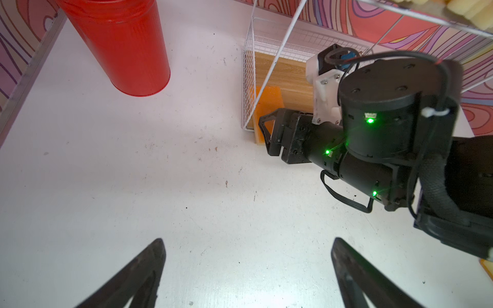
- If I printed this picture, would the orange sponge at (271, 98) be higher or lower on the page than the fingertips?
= higher
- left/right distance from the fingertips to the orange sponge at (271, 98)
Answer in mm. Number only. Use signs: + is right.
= 51
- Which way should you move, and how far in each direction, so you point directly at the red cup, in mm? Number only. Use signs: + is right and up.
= [-152, 120]
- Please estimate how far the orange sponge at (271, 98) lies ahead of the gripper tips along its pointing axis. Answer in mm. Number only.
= 295
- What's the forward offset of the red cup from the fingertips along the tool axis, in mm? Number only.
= 188
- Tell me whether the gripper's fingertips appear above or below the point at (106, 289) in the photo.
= above
